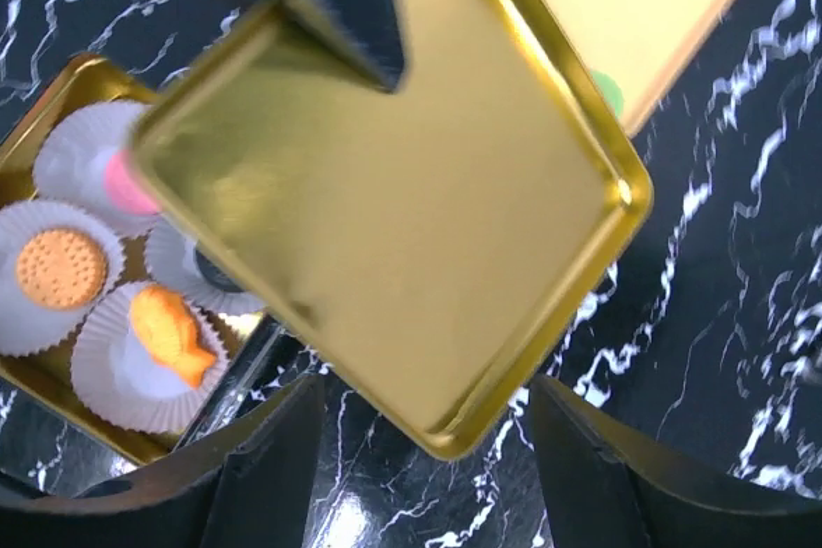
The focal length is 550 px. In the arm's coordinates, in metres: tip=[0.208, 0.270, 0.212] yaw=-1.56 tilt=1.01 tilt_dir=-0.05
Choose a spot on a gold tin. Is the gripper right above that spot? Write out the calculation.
Gold tin: pixel (427, 228)
Spot straight below the gripper: (408, 390)
Error right in the picture ≈ 0.007 m
Error up in the picture ≈ 0.066 m
Picture right, in the arm's axes = (cos(yaw), sin(yaw)) = (cos(-1.56), sin(-1.56)) = (0.011, -1.000)
Picture up, in the arm's axes = (-sin(yaw), cos(yaw)) = (1.000, 0.011)
Move = error right × picture right + error up × picture up = 0.007 × (0.011, -1.000) + 0.066 × (1.000, 0.011) = (0.066, -0.006) m
Goal = tip + move = (0.208, 0.270) + (0.066, -0.006) = (0.274, 0.264) m
Distance to move = √(0.066² + (-0.006)²) = 0.066 m
Lined up (within 0.02 m)? 0.066 ≥ 0.02, so no
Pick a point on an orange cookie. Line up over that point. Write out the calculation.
Orange cookie: pixel (59, 269)
Spot straight below the gripper: (408, 390)
Error right in the picture ≈ -0.198 m
Error up in the picture ≈ 0.071 m
Picture right, in the arm's axes = (cos(yaw), sin(yaw)) = (cos(-1.56), sin(-1.56)) = (0.011, -1.000)
Picture up, in the arm's axes = (-sin(yaw), cos(yaw)) = (1.000, 0.011)
Move = error right × picture right + error up × picture up = -0.198 × (0.011, -1.000) + 0.071 × (1.000, 0.011) = (0.069, 0.199) m
Goal = tip + move = (0.208, 0.270) + (0.069, 0.199) = (0.277, 0.469) m
Distance to move = √(0.069² + 0.199²) = 0.211 m
Lined up before the move (within 0.02 m)? 0.211 ≥ 0.02, so no
